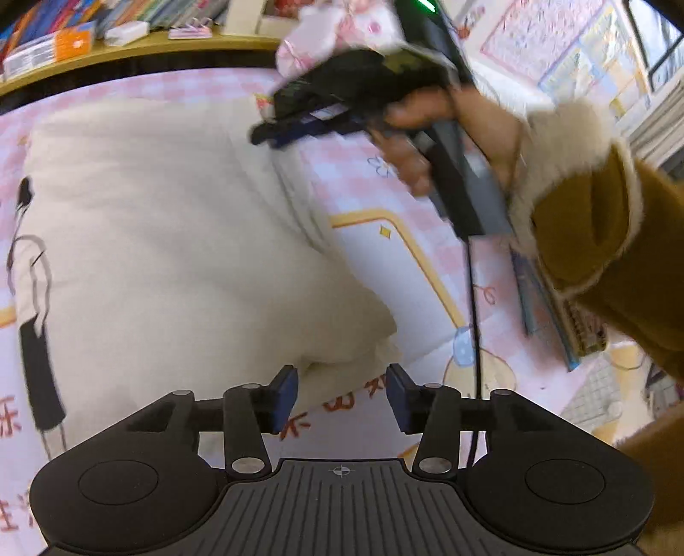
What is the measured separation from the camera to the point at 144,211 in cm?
20.6

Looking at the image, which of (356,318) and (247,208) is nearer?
(356,318)

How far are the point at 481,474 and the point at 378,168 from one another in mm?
342

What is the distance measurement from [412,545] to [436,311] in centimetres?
24.8

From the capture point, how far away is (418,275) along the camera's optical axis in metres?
0.286

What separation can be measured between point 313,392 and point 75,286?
0.603 ft

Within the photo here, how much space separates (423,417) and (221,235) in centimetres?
18.7

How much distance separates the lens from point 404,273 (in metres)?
0.280

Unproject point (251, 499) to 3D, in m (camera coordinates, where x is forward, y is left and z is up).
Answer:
(0.049, 0.017, -0.038)

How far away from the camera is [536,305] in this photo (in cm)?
34.4

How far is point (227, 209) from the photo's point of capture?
23.2 centimetres

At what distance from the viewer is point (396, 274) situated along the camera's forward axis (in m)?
0.276

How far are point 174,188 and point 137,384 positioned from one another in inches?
6.18

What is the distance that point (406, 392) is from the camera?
0.348 ft

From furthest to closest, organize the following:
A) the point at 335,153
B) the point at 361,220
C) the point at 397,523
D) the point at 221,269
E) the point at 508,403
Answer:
1. the point at 335,153
2. the point at 361,220
3. the point at 221,269
4. the point at 508,403
5. the point at 397,523

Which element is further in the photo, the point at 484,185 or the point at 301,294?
the point at 301,294

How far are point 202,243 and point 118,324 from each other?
0.275ft

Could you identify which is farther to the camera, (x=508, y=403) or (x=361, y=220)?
(x=361, y=220)

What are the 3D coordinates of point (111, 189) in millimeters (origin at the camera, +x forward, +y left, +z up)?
(198, 187, 85)

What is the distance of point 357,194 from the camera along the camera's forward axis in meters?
0.308

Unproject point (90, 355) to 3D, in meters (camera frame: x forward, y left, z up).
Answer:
(0.152, 0.159, -0.038)

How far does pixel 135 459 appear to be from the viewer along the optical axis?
53mm

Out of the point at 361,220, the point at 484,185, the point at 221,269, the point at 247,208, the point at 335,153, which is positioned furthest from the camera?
the point at 335,153
